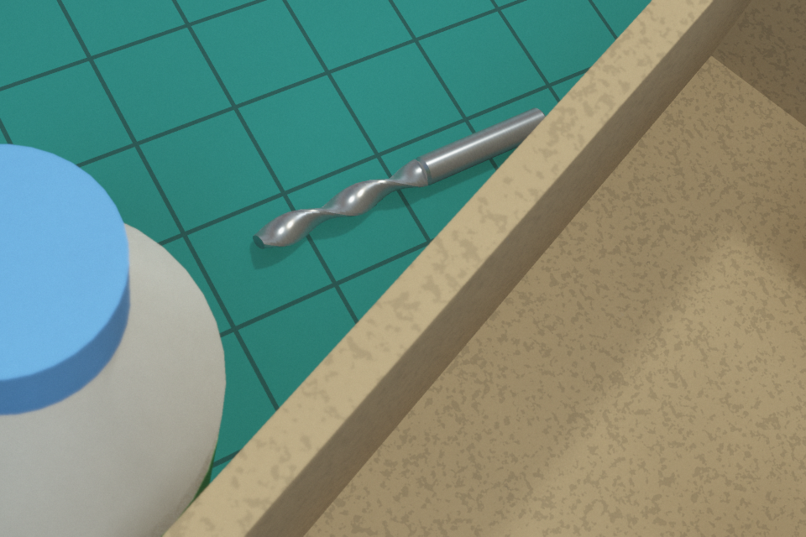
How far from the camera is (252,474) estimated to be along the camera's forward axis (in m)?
0.154

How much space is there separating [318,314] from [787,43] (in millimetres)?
146

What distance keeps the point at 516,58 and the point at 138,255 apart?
0.186m

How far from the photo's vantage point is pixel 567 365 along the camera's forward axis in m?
0.299

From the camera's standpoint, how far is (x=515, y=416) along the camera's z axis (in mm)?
290

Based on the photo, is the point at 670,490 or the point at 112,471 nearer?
the point at 112,471

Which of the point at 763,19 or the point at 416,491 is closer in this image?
the point at 416,491

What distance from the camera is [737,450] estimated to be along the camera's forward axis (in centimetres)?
29.8

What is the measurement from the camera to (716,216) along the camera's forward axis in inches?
12.80

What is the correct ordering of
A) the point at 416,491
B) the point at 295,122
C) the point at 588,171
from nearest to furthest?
the point at 588,171
the point at 416,491
the point at 295,122

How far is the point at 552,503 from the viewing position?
28.3cm

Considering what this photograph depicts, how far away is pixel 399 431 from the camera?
28.3 centimetres

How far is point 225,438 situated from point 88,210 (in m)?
0.141

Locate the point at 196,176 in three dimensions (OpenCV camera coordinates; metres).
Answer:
(-0.052, -0.023, 0.304)

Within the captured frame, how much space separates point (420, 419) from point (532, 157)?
117mm

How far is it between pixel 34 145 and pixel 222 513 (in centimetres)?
17.4

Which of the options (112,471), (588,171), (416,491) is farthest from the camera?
(416,491)

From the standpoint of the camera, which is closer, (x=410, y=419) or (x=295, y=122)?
(x=410, y=419)

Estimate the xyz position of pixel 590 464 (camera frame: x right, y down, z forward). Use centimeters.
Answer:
(4.5, 4.7, 28.9)

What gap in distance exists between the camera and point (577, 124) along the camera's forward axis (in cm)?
18.6

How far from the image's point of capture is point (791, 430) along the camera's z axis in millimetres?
303

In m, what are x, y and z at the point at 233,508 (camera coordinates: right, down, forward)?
(-0.021, 0.030, 0.152)

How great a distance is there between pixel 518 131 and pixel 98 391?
0.185 meters
